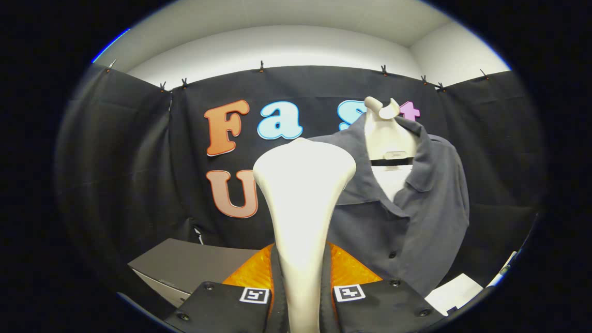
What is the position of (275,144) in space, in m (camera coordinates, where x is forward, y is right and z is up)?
(0.957, -0.117, 0.146)

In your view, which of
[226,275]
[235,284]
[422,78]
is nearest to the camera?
[235,284]

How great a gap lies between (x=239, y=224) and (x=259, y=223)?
0.146m

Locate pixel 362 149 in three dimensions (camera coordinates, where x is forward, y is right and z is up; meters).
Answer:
(0.255, 0.108, 0.033)

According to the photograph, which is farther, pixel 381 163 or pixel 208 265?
pixel 208 265

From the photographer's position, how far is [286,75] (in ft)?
2.992

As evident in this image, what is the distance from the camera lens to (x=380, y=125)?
28.7cm

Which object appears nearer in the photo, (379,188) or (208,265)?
(379,188)

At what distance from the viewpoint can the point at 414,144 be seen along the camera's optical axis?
0.905ft

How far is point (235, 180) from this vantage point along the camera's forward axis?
0.981 m

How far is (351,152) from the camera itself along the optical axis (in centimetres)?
26.1

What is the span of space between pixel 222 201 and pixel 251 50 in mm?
1276

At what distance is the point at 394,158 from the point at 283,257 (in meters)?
0.259

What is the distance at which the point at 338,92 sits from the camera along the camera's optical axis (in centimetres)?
90.7

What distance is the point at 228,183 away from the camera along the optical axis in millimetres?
984

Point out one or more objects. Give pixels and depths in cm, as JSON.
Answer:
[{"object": "white mannequin torso", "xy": [388, 141], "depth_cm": 28.1}, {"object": "dark grey shirt", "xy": [422, 209], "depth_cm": 24.7}, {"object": "grey box", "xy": [189, 268], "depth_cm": 36.5}, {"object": "white garment steamer", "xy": [302, 198], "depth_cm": 12.7}]

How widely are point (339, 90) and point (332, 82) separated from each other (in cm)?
7.3

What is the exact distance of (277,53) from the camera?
3.030ft
